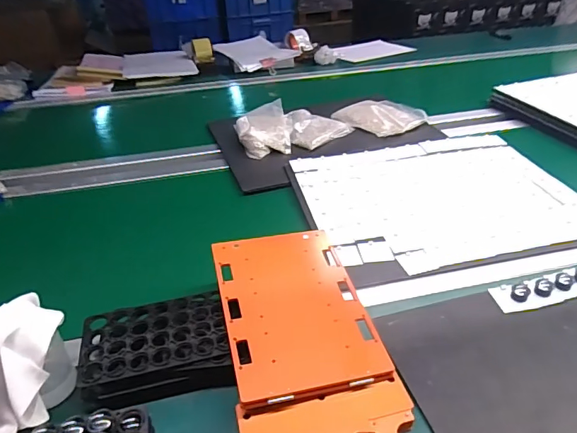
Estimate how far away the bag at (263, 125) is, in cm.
99.6
